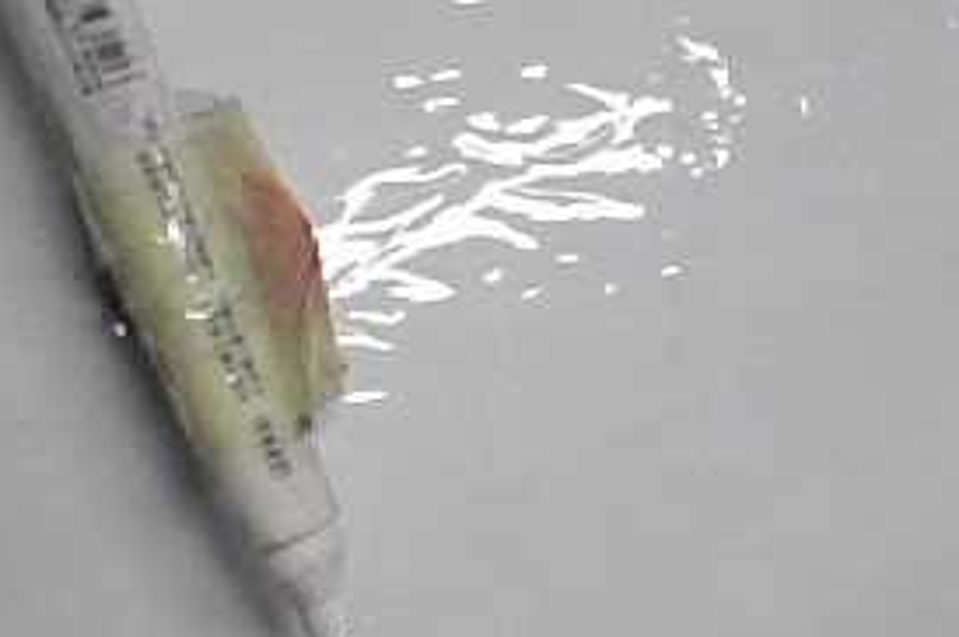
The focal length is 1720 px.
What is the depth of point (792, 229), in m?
0.284
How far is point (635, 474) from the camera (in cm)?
28.3
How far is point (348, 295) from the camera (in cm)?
26.1
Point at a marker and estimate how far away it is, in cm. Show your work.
Location: (204, 246)
Edges: (100, 254), (272, 168)
Size in the image = sqrt((272 - 100)^2 + (254 - 168)^2) = 192 px
Real size: about 2.8 cm
Depth = focal length * real size / size in the image = 1720 * 2.8 / 192 = 25.1 cm
